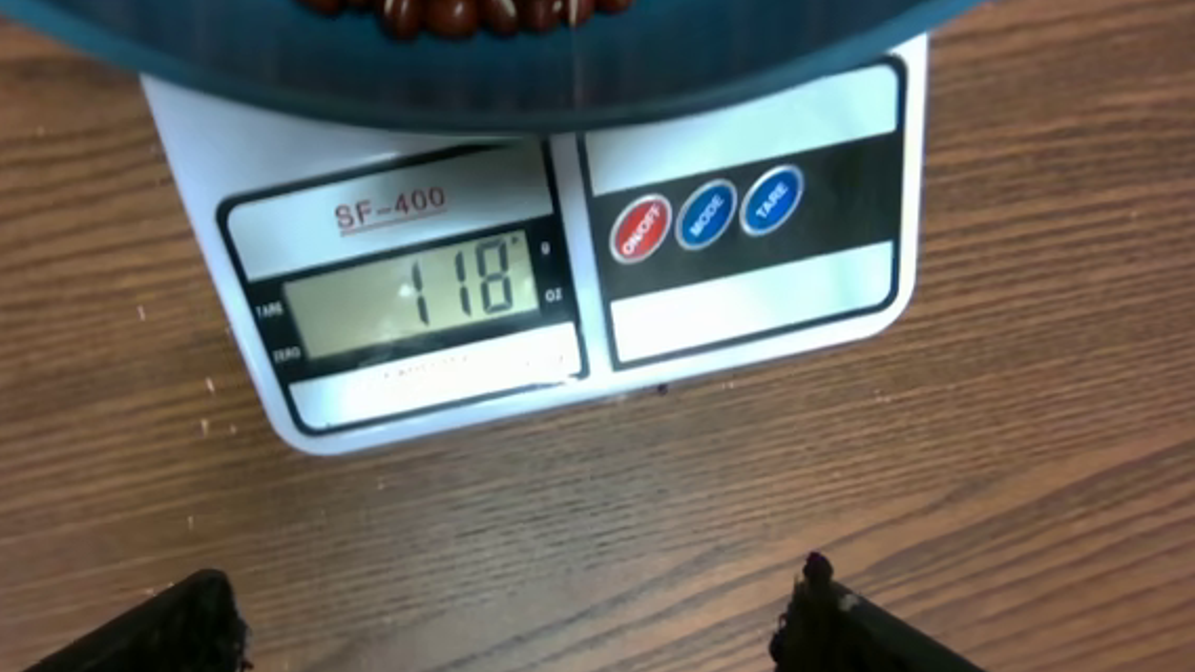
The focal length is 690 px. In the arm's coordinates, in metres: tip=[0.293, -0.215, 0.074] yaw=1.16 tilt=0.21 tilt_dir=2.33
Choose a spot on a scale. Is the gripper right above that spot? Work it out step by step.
Scale: at (755, 305)
Where the gripper would land: (495, 417)
Error right in the picture: about 0.059 m
Error up in the picture: about 0.031 m
Picture right, in the arm's axes = (cos(yaw), sin(yaw)) = (cos(1.16), sin(1.16)) = (0.399, 0.917)
Picture up, in the arm's axes = (-sin(yaw), cos(yaw)) = (-0.917, 0.399)
Move = error right * picture right + error up * picture up = 0.059 * (0.399, 0.917) + 0.031 * (-0.917, 0.399) = (-0.005, 0.066) m
Target = tip + move = (0.293, -0.215) + (-0.005, 0.066) = (0.288, -0.149) m
Length of the move = sqrt((-0.005)^2 + 0.066^2) = 0.066 m
Lined up (within 0.02 m)? 0.066 >= 0.02, so no
